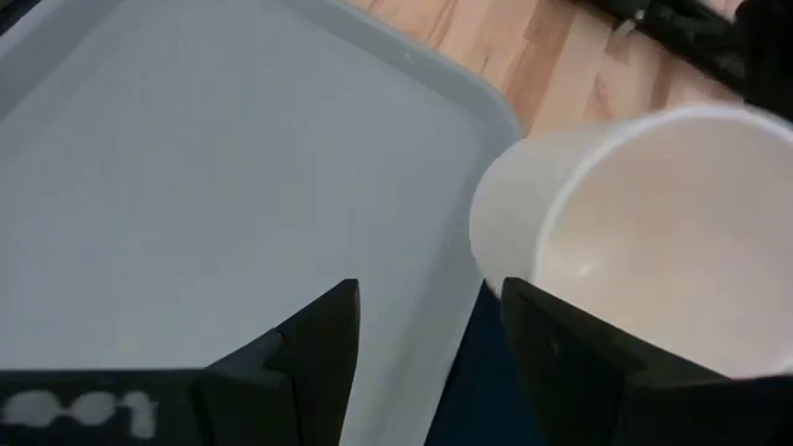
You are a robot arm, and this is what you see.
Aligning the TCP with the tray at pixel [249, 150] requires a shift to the left.
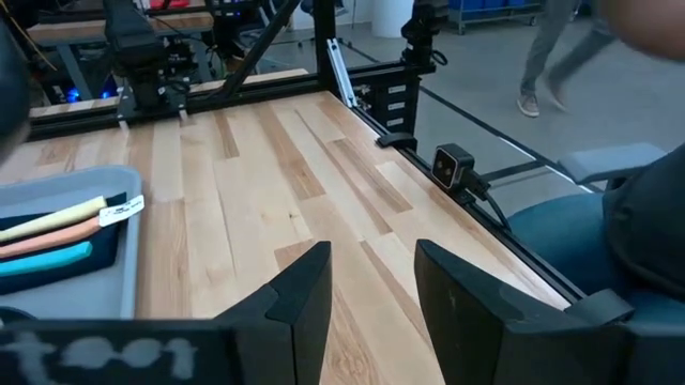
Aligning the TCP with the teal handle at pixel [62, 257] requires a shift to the left.
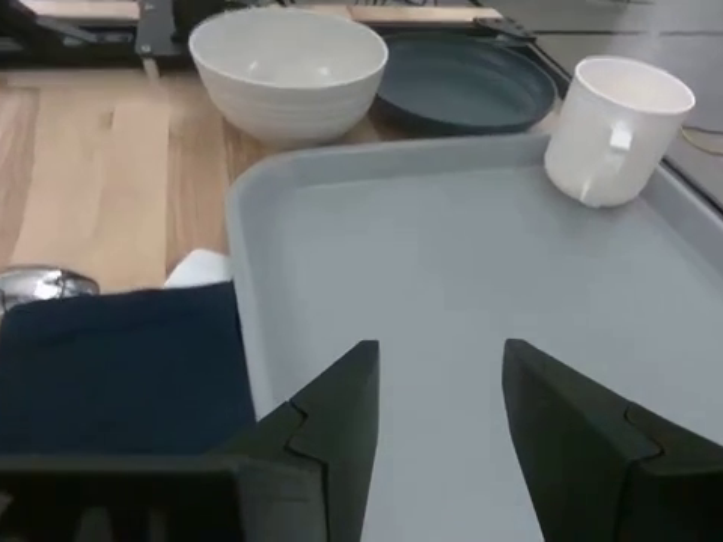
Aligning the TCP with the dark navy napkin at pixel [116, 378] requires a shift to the left.
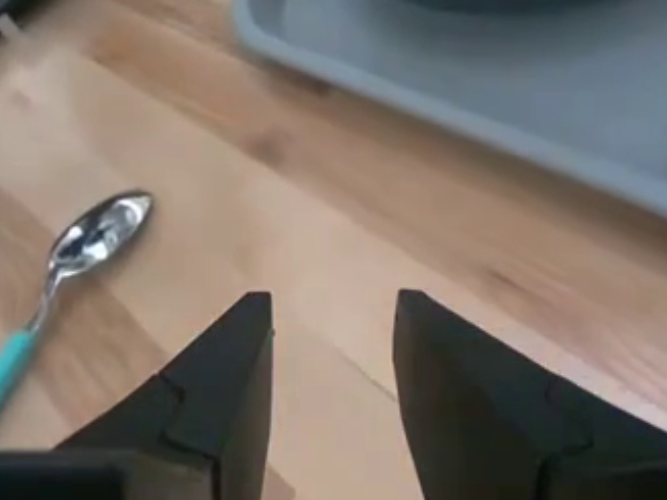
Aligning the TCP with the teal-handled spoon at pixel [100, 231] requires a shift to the left.
